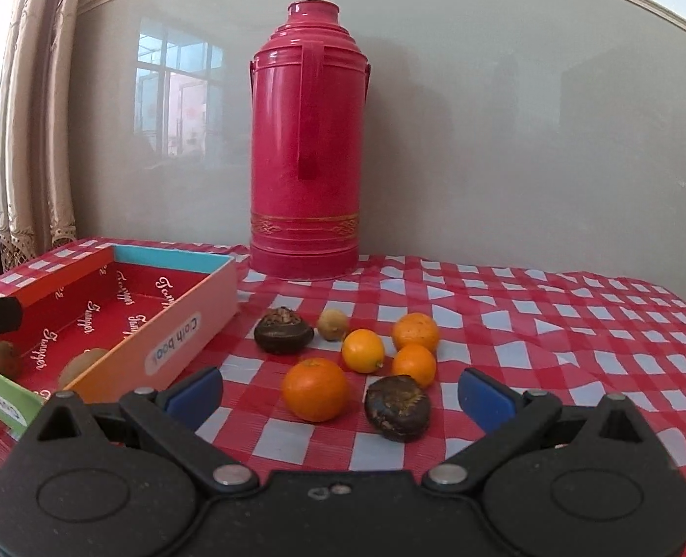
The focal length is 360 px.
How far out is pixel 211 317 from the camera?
29.5 centimetres

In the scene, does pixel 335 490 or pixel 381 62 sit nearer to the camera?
pixel 335 490

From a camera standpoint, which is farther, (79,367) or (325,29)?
(325,29)

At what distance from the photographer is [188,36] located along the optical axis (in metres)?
0.501

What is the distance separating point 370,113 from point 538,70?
0.283m

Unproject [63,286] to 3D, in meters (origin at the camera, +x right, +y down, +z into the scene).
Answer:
(-0.277, 0.007, 0.284)

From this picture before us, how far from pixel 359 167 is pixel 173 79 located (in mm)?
396

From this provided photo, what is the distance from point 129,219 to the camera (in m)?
0.629

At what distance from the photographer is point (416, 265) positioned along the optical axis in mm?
506

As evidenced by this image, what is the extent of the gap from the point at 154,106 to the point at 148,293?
0.402m

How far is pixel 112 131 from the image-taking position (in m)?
0.576

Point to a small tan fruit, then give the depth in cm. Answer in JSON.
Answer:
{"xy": [332, 325], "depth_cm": 30.8}

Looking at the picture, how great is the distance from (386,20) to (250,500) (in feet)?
1.968

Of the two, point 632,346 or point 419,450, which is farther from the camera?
point 632,346

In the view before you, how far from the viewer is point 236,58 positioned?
19.94 inches

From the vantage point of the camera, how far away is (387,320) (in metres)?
0.356

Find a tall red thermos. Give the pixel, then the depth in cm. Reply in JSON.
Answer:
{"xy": [308, 148], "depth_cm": 37.1}

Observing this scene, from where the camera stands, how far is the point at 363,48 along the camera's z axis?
1.569 ft

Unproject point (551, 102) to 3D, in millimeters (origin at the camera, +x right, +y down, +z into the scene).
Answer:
(326, -277, 456)
